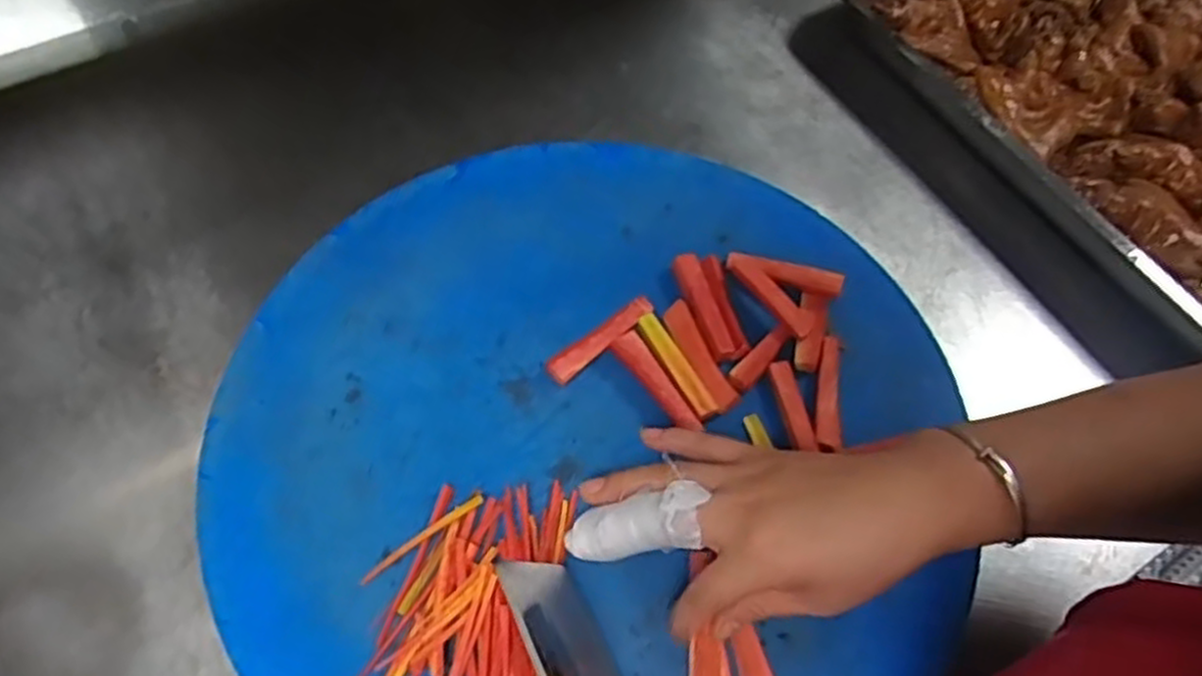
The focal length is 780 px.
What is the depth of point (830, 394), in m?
0.438
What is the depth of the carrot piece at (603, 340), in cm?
45.5
